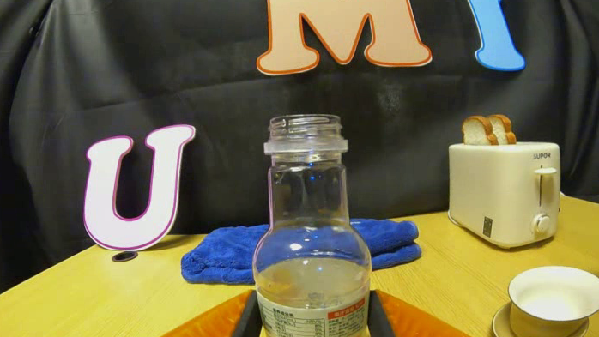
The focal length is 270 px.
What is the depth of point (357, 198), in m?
0.534
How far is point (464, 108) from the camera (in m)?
0.504
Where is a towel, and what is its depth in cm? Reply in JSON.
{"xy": [216, 261], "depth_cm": 33.2}
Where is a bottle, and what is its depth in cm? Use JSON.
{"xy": [311, 257], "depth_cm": 10.7}
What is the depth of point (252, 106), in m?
0.483
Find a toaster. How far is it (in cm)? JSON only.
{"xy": [506, 178], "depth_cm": 29.2}
